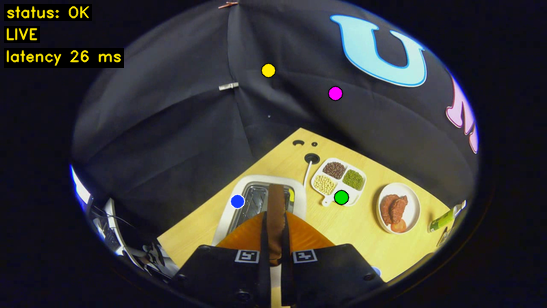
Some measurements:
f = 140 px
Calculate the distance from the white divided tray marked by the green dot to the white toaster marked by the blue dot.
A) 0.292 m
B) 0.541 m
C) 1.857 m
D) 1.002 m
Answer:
A)
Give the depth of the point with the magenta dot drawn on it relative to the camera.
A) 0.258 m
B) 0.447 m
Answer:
B)
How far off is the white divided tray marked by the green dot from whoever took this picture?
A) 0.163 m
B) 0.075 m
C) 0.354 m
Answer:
C)
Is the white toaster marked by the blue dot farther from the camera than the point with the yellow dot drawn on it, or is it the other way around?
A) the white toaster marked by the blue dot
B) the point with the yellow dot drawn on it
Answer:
B)
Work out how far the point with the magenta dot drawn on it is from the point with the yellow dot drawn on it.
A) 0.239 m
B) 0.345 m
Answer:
B)
